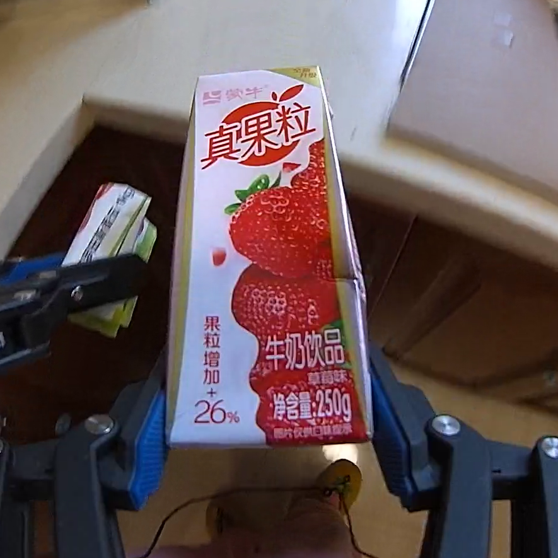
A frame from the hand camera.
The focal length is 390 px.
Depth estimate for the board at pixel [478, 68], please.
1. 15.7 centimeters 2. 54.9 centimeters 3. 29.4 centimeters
3

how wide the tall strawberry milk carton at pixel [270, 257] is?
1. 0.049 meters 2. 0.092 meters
1

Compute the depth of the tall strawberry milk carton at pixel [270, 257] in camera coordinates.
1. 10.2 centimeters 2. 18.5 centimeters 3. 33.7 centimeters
1

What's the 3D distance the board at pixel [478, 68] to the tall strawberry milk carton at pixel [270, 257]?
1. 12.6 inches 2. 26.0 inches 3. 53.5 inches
1

